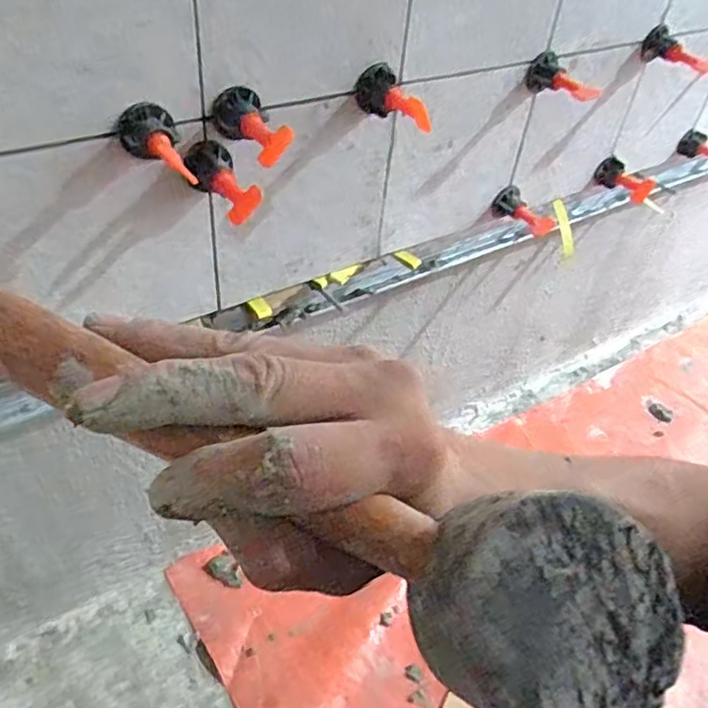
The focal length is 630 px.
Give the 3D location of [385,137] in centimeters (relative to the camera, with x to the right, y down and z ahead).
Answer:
(2.4, -16.2, 47.2)

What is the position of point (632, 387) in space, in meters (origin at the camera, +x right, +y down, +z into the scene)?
(0.452, 0.055, 1.017)

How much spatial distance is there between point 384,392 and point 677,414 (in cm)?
90.6

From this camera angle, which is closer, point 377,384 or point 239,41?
point 377,384

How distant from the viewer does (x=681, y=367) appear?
1.038 metres

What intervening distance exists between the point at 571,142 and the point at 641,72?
9.3cm

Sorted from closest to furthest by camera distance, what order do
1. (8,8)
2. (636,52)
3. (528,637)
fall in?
(528,637), (8,8), (636,52)

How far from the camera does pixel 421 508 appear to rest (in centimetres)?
19.4

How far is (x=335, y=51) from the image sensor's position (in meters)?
0.409

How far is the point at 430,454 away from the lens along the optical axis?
192mm

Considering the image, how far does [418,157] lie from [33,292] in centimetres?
29.6

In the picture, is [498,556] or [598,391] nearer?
[498,556]

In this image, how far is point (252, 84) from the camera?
38.8cm

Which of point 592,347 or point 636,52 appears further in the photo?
point 592,347

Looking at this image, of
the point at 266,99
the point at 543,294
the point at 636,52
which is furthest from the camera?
the point at 543,294

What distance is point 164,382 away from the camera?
6.97 inches

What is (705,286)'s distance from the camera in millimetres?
1156

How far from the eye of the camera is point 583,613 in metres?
0.144

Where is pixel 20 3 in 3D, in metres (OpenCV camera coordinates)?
(-0.159, -0.167, 0.302)

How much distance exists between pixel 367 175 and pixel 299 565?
0.364m

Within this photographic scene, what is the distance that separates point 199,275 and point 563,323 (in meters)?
0.634

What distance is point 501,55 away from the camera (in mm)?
490

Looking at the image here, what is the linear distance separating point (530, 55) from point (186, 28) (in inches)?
11.49
